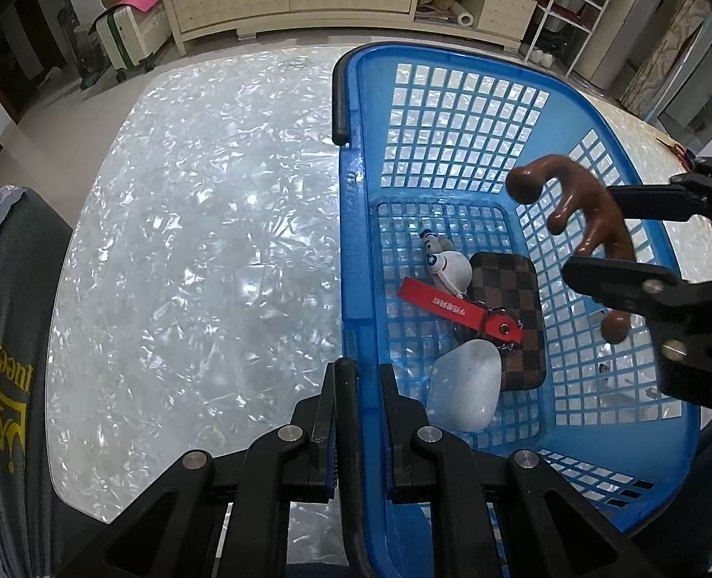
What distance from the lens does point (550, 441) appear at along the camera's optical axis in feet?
0.640

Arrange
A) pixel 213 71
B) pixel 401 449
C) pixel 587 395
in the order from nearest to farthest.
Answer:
pixel 401 449, pixel 587 395, pixel 213 71

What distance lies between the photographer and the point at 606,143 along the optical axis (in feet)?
0.482

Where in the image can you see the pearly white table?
(206, 240)

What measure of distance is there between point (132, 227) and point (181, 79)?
27.2 cm

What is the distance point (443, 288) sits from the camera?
228 mm

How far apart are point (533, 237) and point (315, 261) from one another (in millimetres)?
190

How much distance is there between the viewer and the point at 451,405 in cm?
18.3

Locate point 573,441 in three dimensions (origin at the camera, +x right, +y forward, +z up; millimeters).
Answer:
(163, 174, -115)

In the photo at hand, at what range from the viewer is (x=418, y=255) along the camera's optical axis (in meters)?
0.251

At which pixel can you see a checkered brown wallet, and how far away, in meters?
(524, 361), 0.205 meters

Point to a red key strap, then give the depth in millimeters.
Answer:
[452,306], 211 millimeters

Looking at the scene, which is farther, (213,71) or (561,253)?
(213,71)

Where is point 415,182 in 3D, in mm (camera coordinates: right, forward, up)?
(51, 255, 91)

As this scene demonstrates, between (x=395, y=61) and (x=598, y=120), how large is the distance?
0.485 ft

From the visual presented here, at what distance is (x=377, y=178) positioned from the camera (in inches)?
9.62

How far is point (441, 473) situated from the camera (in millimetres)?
61

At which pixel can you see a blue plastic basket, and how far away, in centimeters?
(473,107), 19.0 centimeters

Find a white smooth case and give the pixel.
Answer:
[465, 387]

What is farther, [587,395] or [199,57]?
[199,57]

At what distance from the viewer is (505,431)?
206 mm
